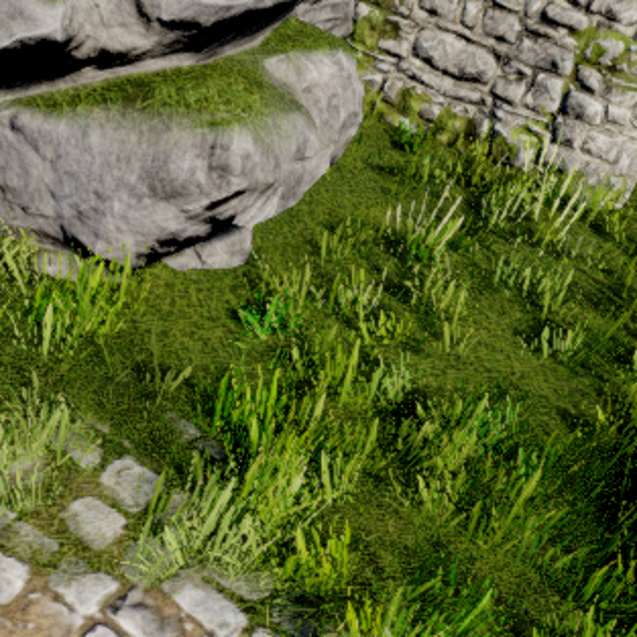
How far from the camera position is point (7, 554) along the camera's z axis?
10.1ft

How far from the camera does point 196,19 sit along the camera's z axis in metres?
4.85

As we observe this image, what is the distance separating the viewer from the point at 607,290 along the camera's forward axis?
7.67 metres

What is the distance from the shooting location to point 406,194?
8471 millimetres

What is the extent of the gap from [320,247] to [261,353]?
186 cm

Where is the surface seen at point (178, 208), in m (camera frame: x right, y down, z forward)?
(-1.00, -0.74, 4.85)

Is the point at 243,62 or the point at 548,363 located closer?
the point at 243,62

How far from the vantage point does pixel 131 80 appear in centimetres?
500

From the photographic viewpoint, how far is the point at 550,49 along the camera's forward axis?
9.37m

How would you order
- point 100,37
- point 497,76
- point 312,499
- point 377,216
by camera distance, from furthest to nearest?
point 497,76
point 377,216
point 100,37
point 312,499

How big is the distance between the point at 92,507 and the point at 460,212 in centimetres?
629

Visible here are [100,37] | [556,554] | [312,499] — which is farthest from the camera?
[100,37]

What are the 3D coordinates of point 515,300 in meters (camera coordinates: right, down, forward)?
(2.10, -0.14, 7.01)

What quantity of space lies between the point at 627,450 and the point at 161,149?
4101mm

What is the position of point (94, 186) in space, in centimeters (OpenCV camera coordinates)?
(-159, -90, 485)

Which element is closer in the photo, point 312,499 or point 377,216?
point 312,499

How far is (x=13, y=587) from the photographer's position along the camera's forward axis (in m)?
2.96

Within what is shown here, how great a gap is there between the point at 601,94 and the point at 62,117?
732cm

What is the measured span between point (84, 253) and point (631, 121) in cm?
763

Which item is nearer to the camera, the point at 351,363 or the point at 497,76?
the point at 351,363

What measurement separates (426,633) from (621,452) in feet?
8.53

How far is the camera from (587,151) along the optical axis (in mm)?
9505

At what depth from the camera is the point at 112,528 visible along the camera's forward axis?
337cm
